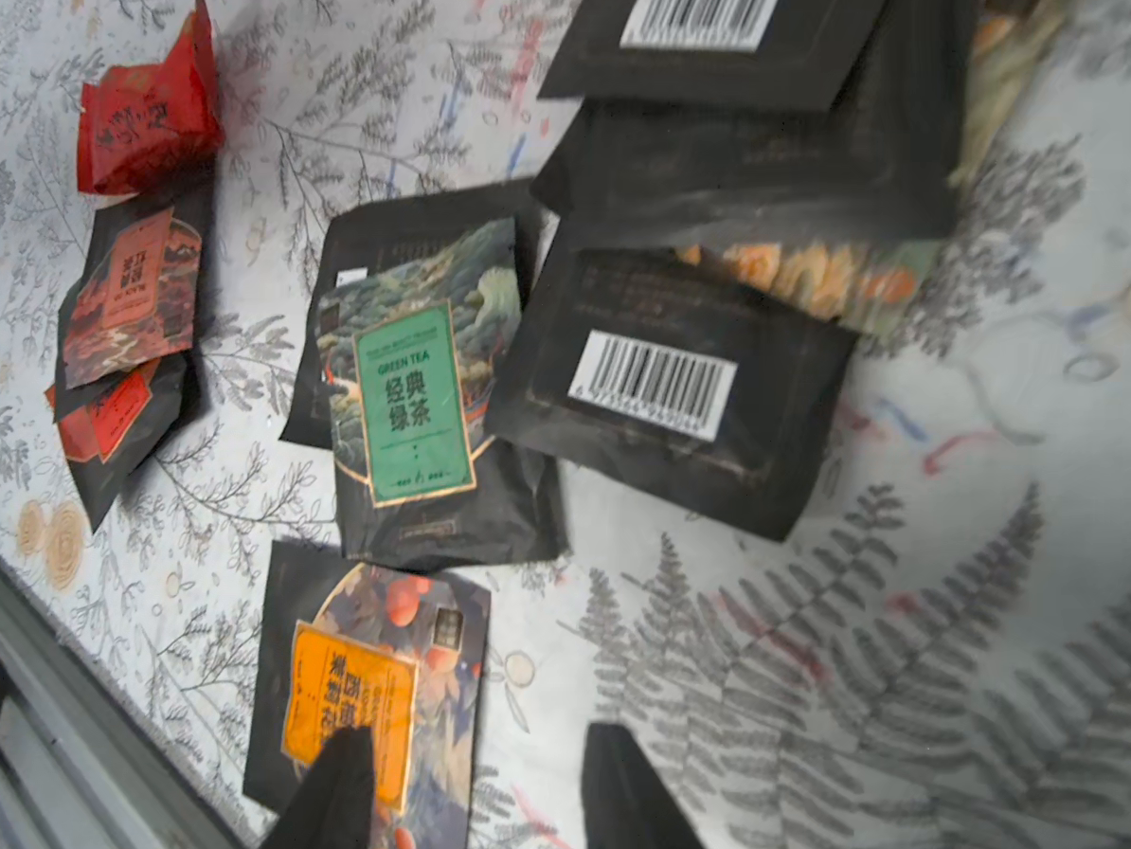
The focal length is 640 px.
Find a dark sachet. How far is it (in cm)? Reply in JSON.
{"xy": [444, 497], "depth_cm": 17.8}
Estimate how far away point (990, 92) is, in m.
0.121
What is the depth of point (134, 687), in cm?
26.1
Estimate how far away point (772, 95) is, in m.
0.133
